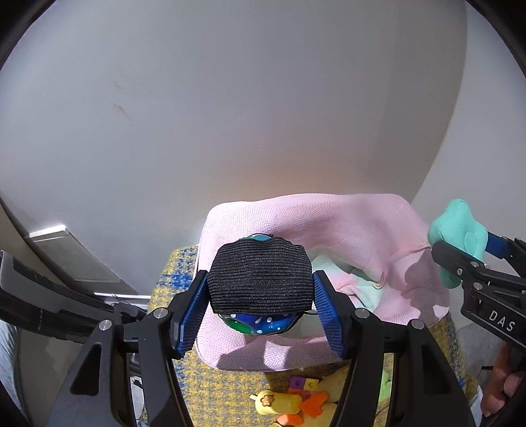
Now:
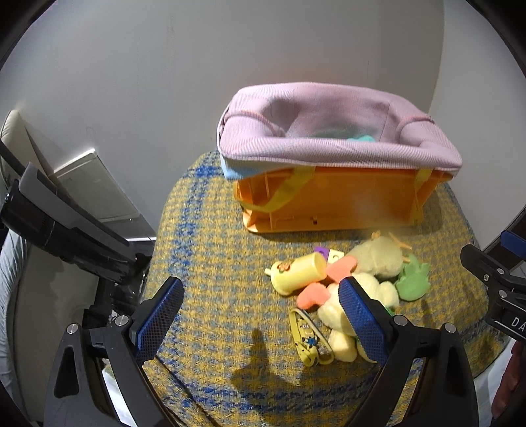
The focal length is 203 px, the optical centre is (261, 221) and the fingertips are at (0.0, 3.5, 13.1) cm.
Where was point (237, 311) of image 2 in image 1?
[230, 422]
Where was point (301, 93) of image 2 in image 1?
[286, 217]
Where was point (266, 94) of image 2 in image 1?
[248, 220]
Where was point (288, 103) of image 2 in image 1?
[271, 230]
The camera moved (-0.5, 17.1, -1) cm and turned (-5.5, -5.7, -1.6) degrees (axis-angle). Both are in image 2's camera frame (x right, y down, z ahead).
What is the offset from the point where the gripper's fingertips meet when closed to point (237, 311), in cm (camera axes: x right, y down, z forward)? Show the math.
In image 1: (230, 422)
Lens distortion: too large to triangulate
Estimated depth ≈ 22.6 cm
Right of the camera ≈ -3.0 cm
Down from the camera ≈ 10.9 cm
Offset = (right, down, depth) - fingertips = (-3.0, 10.9, 22.6) - (0.0, 3.5, 13.1) = (-3.0, 7.4, 9.5) cm
Would closing now pinch that exact spot? no
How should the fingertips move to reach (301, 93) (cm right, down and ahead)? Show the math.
In image 1: (286, 217)
Lens distortion: too large to triangulate
Estimated depth ≈ 25.8 cm
Right of the camera ≈ 6.1 cm
Down from the camera ≈ -19.5 cm
Offset = (right, down, depth) - fingertips = (6.1, -19.5, 25.8) - (0.0, 3.5, 13.1) = (6.1, -23.0, 12.7) cm
Would closing now pinch that exact spot? no
